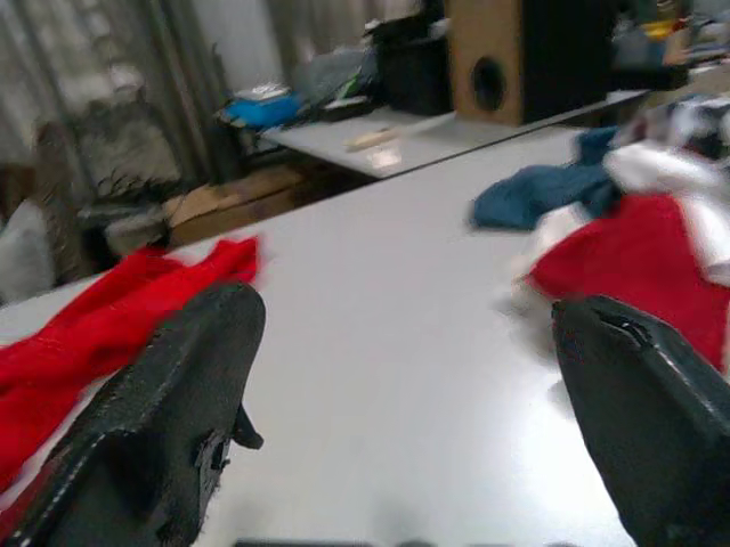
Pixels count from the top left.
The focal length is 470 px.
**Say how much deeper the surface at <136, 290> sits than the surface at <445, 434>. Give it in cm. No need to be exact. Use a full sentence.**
Along the optical axis, the surface at <136, 290> is offset behind the surface at <445, 434> by 20 cm.

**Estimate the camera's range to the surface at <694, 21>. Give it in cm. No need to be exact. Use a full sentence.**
From the viewpoint of this photo, the surface at <694, 21> is 101 cm away.

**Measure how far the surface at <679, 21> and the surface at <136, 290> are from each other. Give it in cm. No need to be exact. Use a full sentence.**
The surface at <136, 290> lies at a distance from the surface at <679, 21> of about 119 cm.

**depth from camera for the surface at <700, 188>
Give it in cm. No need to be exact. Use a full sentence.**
The depth of the surface at <700, 188> is 31 cm.

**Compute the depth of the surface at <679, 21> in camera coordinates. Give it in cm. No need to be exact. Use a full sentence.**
The camera is separated from the surface at <679, 21> by 100 cm.

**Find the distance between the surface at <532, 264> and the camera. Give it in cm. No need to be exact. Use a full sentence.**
The distance from the camera to the surface at <532, 264> comes out to 37 cm.

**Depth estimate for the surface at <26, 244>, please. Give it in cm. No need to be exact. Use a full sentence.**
From the viewpoint of this photo, the surface at <26, 244> is 112 cm away.

